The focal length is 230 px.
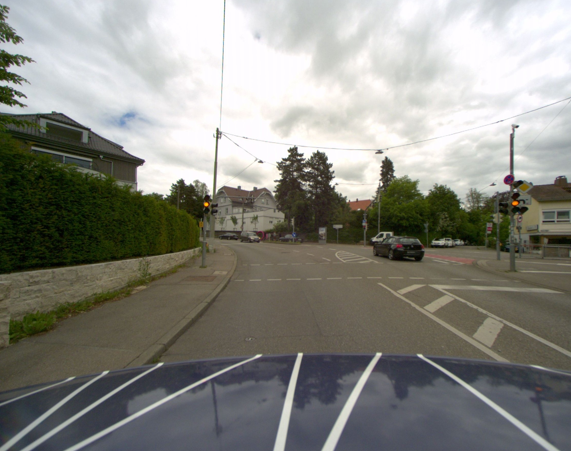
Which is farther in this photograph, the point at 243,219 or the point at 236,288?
the point at 243,219

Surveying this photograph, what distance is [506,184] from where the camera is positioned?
9.23 metres

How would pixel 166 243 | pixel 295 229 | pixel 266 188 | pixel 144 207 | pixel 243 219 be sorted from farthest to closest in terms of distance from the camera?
pixel 266 188 > pixel 243 219 > pixel 295 229 > pixel 166 243 > pixel 144 207

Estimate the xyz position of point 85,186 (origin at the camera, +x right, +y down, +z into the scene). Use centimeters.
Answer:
(-493, -95, 622)

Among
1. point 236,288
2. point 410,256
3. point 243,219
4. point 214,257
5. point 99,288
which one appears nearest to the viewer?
point 99,288

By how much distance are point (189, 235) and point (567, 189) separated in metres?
47.2

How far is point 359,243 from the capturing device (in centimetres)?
3711

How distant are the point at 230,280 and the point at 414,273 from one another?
757 centimetres

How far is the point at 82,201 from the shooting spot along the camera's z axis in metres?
5.79

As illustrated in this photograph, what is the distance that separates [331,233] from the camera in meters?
39.0

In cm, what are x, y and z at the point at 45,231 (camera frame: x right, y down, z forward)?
(-465, 14, 488)

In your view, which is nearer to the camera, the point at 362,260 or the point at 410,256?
the point at 410,256

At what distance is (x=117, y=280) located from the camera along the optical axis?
640cm

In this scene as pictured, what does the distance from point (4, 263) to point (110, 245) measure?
8.55 feet

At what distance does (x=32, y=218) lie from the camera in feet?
15.2

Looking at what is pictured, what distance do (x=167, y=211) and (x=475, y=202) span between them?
294 feet

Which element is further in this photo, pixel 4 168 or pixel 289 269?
pixel 289 269

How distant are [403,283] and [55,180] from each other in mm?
9408

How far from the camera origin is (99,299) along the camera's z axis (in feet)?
18.6

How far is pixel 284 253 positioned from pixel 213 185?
7.88 meters

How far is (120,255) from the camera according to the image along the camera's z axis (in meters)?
7.08

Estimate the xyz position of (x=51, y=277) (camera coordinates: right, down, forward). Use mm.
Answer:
(-4653, 1057, 4956)

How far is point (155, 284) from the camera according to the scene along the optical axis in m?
7.54
